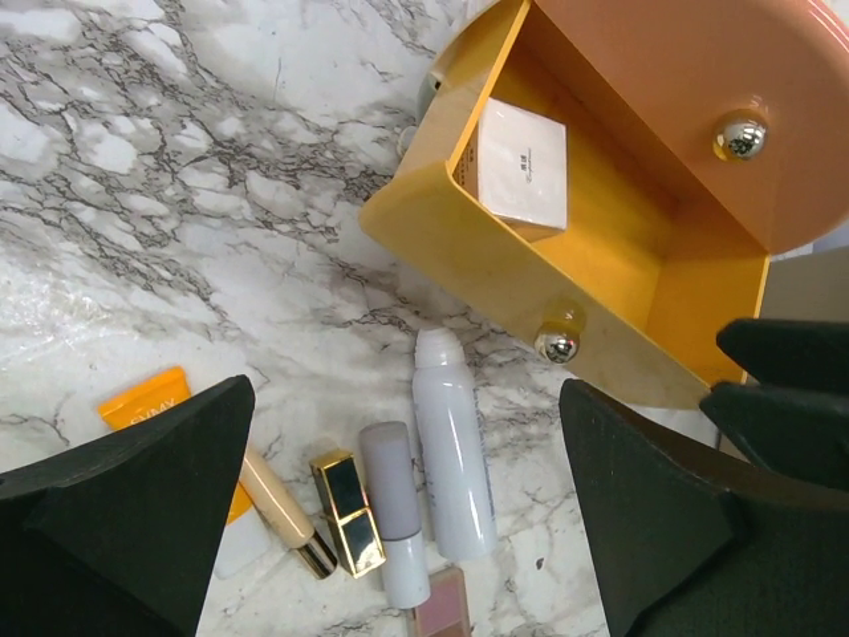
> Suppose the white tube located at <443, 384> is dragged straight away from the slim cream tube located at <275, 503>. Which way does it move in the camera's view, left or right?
right
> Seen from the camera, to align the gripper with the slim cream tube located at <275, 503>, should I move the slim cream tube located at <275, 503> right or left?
right
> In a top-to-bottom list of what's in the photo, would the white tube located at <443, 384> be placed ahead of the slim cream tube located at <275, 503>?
yes
